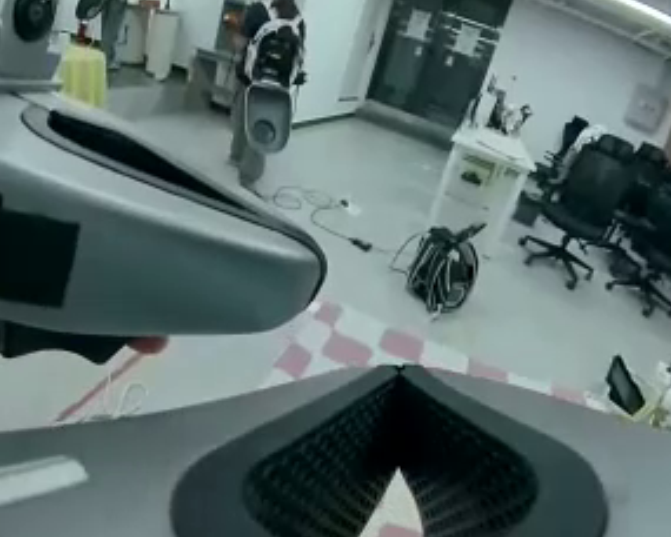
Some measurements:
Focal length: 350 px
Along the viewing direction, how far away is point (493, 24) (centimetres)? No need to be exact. roughly 394 centimetres
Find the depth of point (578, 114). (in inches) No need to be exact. roughly 157 inches
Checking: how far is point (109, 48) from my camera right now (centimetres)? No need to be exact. roughly 340 centimetres
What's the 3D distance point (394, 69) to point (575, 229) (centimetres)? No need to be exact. roughly 401 centimetres
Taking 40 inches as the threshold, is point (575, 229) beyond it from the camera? yes
